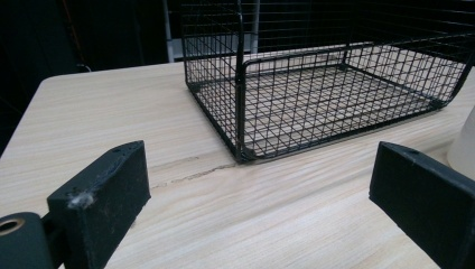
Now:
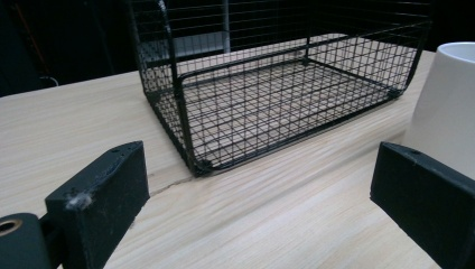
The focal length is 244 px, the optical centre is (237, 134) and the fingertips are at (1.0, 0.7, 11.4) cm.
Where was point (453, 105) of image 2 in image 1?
out of view
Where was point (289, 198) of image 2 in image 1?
[332, 193]
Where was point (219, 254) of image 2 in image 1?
[257, 240]
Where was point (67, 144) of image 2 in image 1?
[115, 122]
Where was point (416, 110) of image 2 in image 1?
[467, 122]
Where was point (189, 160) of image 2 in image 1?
[237, 146]
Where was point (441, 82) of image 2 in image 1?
out of view
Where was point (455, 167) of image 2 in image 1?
out of view
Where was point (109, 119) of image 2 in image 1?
[152, 104]
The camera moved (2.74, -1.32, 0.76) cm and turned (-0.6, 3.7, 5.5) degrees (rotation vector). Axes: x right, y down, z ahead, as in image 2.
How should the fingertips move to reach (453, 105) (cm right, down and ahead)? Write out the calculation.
Same point in image 1: out of view, so can't triangulate
Estimated depth ≈ 18.0 cm
Right of the camera ≈ 16.1 cm
Down from the camera ≈ -2.1 cm
Offset = (right, down, depth) - fingertips = (16.1, -2.1, 18.0) - (1.0, 0.7, 11.4) = (15.1, -2.8, 6.6) cm
Between the fingers? no
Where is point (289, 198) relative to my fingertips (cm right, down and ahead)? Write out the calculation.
Same point in image 1: (332, 193)
Lens distortion: small
Corrected for the turn = (332, 193) rotated by (0.6, -3.7, -5.5) degrees = (319, 181)
Disparity in x = 319 - 289 = 30 px
Pixels from centre = 319 - 237 = 82 px
Depth = (focal length · move right - pixels from centre · move ahead) / disparity = (244 · 2.74 - 82 · 0.76) / 30 = (668.56 - 62.32) / 30 = 606.24 / 30 = 20.2 cm
Right of the camera = (x - centre x) · depth / focal length = (289 - 237) · 20.2 / 244 = 4.3 cm
Down from the camera = (y - centre y) · depth / focal length = (198 - 134) · 20.2 / 244 = 5.3 cm
Offset = (right, down, depth) - fingertips = (4.3, 5.3, 20.2) - (1.0, 0.7, 11.4) = (3.3, 4.6, 8.8) cm
Between the fingers? no
